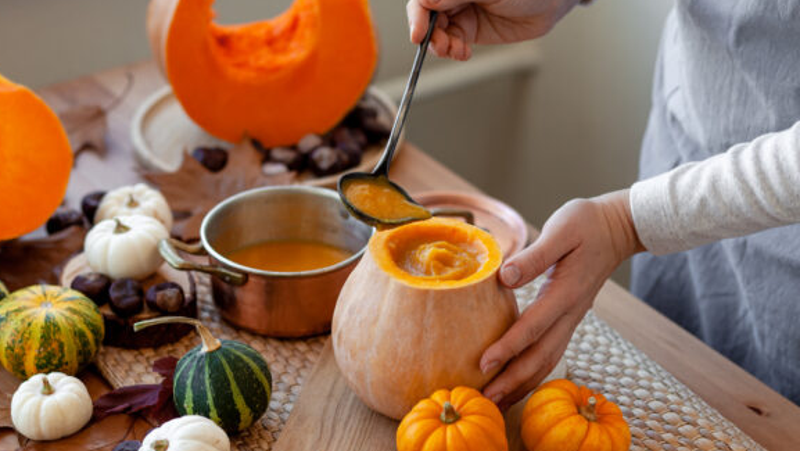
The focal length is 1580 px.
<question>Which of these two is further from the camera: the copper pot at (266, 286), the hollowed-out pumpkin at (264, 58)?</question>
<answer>hollowed-out pumpkin</answer>
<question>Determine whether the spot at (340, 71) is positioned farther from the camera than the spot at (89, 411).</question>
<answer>yep</answer>
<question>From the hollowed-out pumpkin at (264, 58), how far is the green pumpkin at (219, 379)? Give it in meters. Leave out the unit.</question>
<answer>0.59</answer>
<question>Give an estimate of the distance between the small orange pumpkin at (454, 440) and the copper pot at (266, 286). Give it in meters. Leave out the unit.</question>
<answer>0.26</answer>
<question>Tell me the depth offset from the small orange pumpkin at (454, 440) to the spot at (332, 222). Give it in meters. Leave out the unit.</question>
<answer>0.26</answer>
